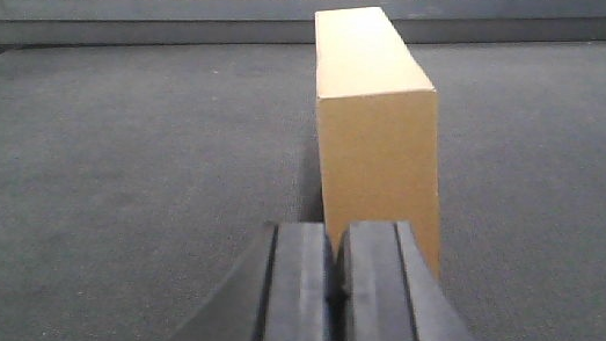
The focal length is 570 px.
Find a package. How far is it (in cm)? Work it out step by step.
Pixel: (378, 103)
Opposite edges: (319, 142), (436, 140)
Apparent size = sqrt((436 - 319)**2 + (142 - 140)**2) = 117 px
Real size ~ 5.2 cm
Depth = focal length * real size / apparent size = 570 * 5.2 / 117 = 25.3 cm
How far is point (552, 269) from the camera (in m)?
0.378
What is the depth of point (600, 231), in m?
0.420
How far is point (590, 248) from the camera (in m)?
0.401
